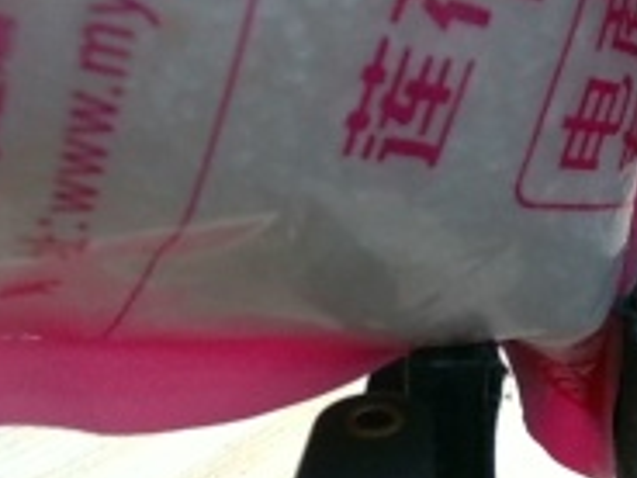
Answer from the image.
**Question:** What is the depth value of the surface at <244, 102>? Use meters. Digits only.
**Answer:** 0.055

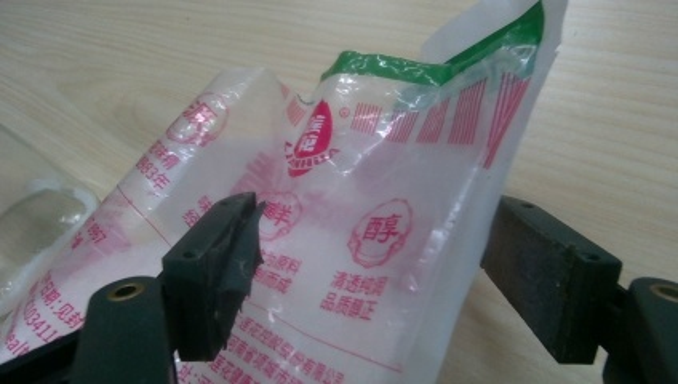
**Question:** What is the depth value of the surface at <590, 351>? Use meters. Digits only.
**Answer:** 0.070

